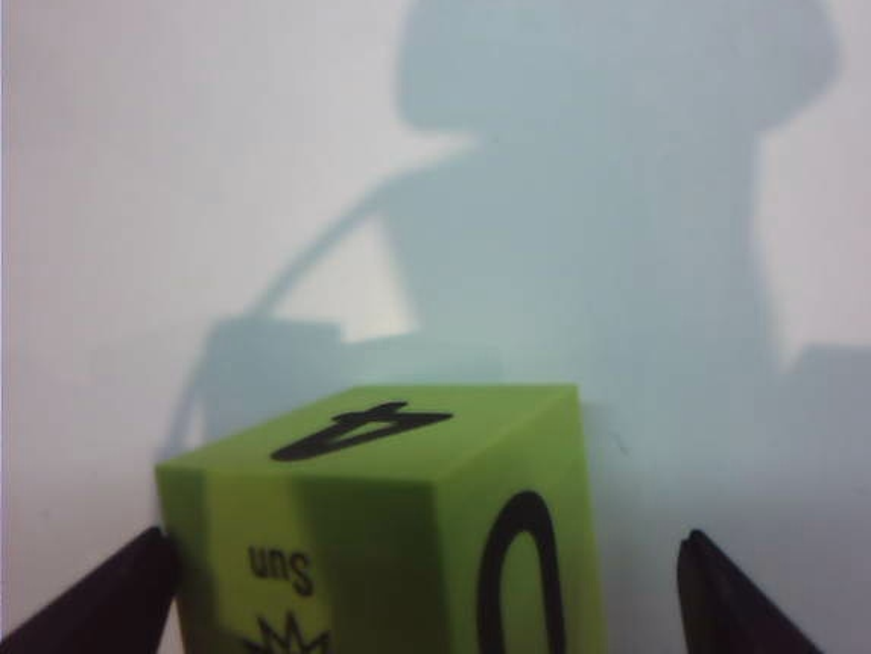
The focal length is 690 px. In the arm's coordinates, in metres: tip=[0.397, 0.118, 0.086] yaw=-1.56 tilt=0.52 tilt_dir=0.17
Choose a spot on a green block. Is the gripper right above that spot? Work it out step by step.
Green block: at (411, 517)
Where the gripper would land: (430, 556)
Error right in the picture: about 0.000 m
Error up in the picture: about 0.010 m
Picture right, in the arm's axes = (cos(yaw), sin(yaw)) = (cos(-1.56), sin(-1.56)) = (0.011, -1.000)
Picture up, in the arm's axes = (-sin(yaw), cos(yaw)) = (1.000, 0.011)
Move = error right * picture right + error up * picture up = 0.000 * (0.011, -1.000) + 0.010 * (1.000, 0.011) = (0.010, 0.000) m
New position = tip + move = (0.397, 0.118) + (0.010, 0.000) = (0.407, 0.118) m
Distance to move = sqrt(0.010^2 + 0.000^2) = 0.010 m
Lined up (within 0.02 m)? 0.010 < 0.02, so yes
